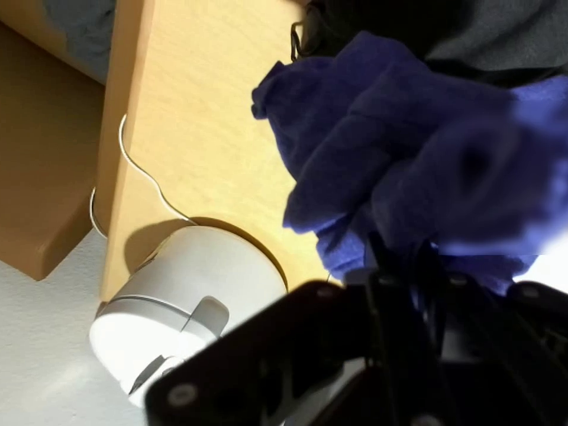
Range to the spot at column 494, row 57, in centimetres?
I'd estimate 32.8 centimetres.
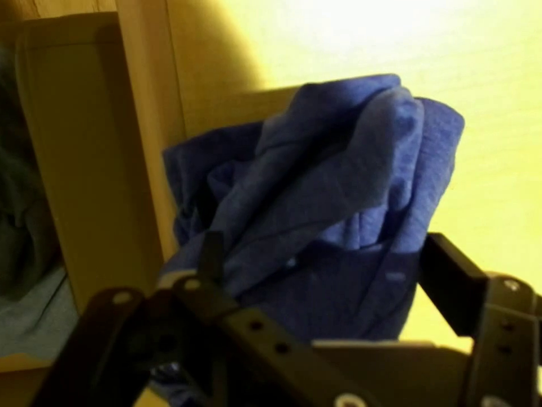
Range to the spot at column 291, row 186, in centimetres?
I'd estimate 15.6 centimetres.
